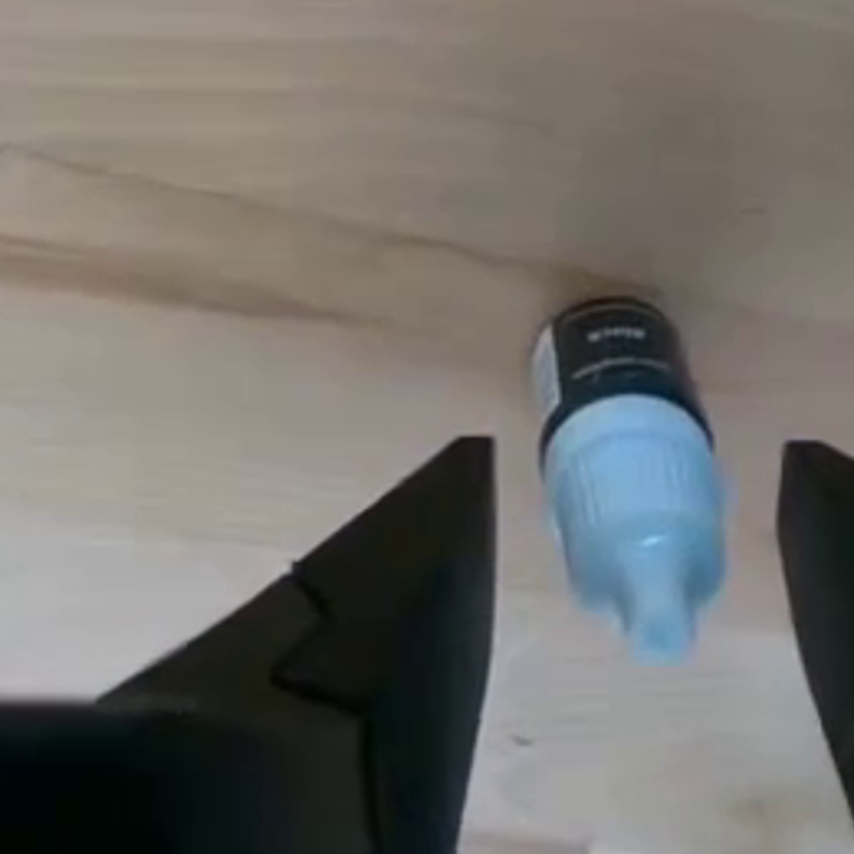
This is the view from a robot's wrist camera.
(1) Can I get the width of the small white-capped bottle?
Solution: 1.6 cm.
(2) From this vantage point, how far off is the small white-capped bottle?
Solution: 9.9 cm.
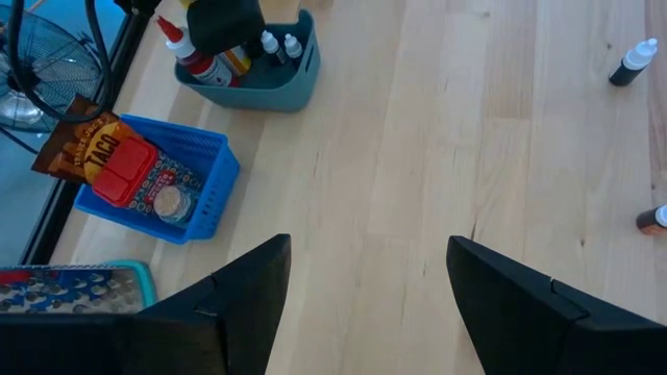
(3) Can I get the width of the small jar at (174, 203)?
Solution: 3.7 cm.
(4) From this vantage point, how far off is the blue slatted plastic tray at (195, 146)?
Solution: 37.4 cm.
